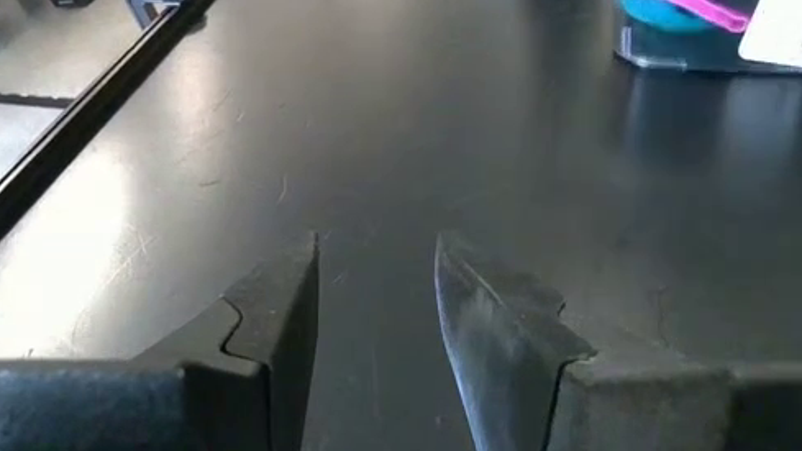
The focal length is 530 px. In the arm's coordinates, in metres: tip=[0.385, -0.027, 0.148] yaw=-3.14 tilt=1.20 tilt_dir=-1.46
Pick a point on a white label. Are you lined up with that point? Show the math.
White label: pixel (799, 22)
Going straight down, the gripper lands: below the image
Offset right in the image ≈ 0.218 m
Offset up in the image ≈ 0.197 m
Image right, in the arm's axes = (cos(yaw), sin(yaw)) = (cos(-3.14), sin(-3.14)) = (-1.000, -0.002)
Image up, in the arm's axes = (-sin(yaw), cos(yaw)) = (0.002, -1.000)
Move = offset right × image right + offset up × image up = 0.218 × (-1.000, -0.002) + 0.197 × (0.002, -1.000) = (-0.218, -0.197) m
New position = tip + move = (0.385, -0.027) + (-0.218, -0.197) = (0.167, -0.224) m
Length of the move = √((-0.218)² + (-0.197)²) = 0.294 m
Lined up (within 0.02 m)? 0.294 ≥ 0.02, so no
